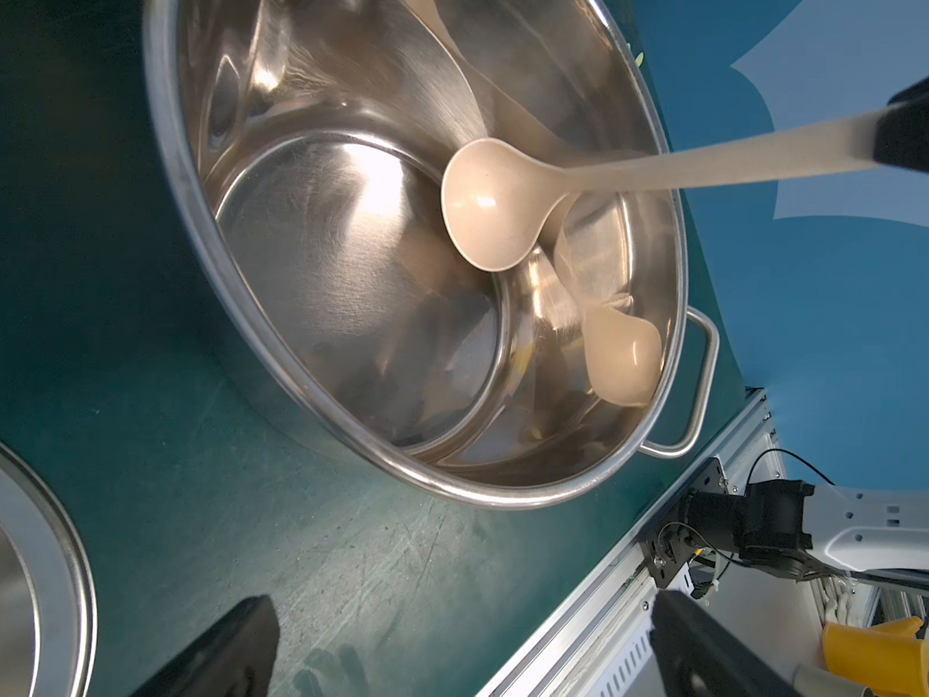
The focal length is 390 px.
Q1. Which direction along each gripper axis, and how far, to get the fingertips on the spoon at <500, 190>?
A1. Move the gripper 2.6 cm to the right, 6.8 cm up and 25.3 cm forward.

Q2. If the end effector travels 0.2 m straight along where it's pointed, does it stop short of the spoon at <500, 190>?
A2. Yes

